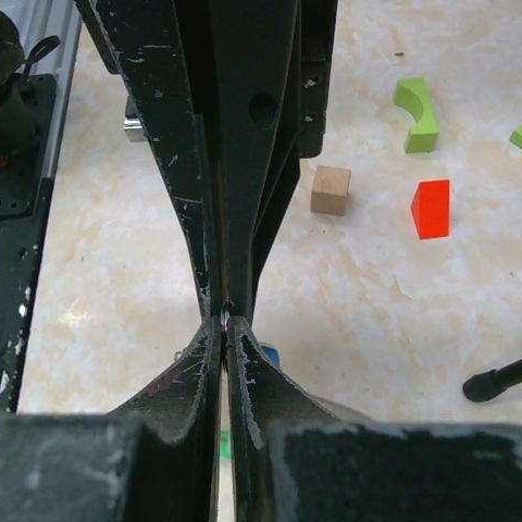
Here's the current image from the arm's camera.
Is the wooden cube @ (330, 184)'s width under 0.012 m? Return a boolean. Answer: False
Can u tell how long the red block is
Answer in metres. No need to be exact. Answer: 0.05 m
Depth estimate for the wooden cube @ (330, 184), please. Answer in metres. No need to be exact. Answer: 0.40 m
